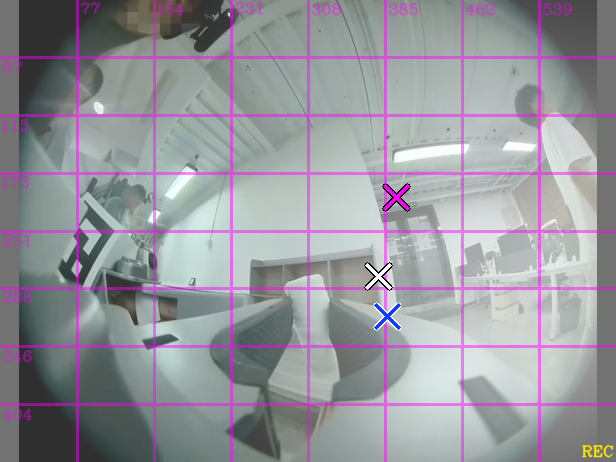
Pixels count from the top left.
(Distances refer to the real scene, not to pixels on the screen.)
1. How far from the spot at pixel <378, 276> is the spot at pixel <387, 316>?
Close to 689 millimeters.
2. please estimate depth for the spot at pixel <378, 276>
The camera is 641 millimeters from the spot at pixel <378, 276>.
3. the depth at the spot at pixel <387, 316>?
55 millimeters from the camera.
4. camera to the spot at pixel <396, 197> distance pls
It's 2891 millimeters away.
